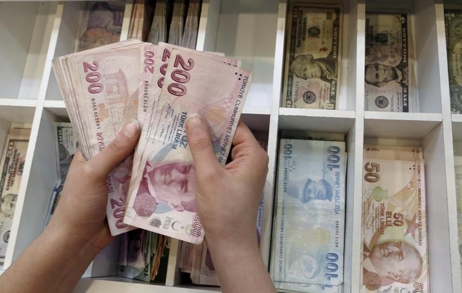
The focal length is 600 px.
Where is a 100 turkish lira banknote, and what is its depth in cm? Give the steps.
Location: (309, 215)
Opposite edges: (306, 291), (313, 141)
Apparent span = sqrt((313 - 306)^2 + (291 - 141)^2) = 150 px
Real span: about 15.8 cm
Distance from the camera = focal length * real span / apparent span = 600 * 15.8 / 150 = 63.2 cm
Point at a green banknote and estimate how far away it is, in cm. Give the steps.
Location: (312, 56)
Opposite edges: (310, 107), (315, 6)
Apparent span = sqrt((315 - 310)^2 + (107 - 6)^2) = 101 px
Real span: about 12.0 cm
Distance from the camera = focal length * real span / apparent span = 600 * 12.0 / 101 = 71.3 cm
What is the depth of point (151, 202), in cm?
56.6
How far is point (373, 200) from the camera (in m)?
0.66
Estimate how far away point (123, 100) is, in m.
0.58
